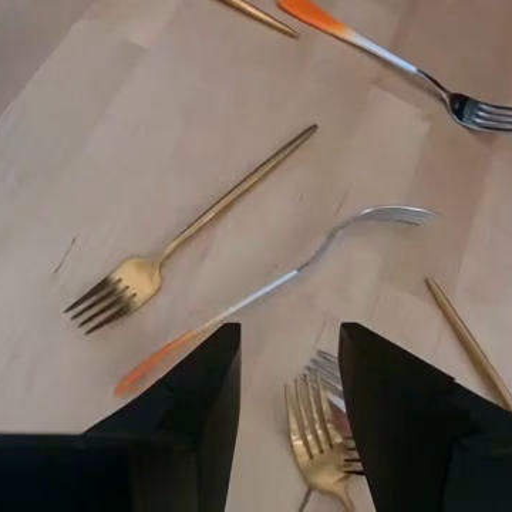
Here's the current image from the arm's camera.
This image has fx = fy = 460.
> Dragging the mouse pointer from the gold utensil @ 125,289 to the gold fork @ 324,454 in this image, which way would it move, left or right?
A. left B. right
B
> If the gripper was sweeping leftward in the camera view to line up with the gold utensil @ 125,289 and stopped now, which describes its error, stopped short or overshot?
A. stopped short B. overshot
A
> Taking the top-left corner as the origin, which would have the maximum y pixel coordinate, the gold utensil @ 125,289 or the gold fork @ 324,454?
A. the gold utensil B. the gold fork
B
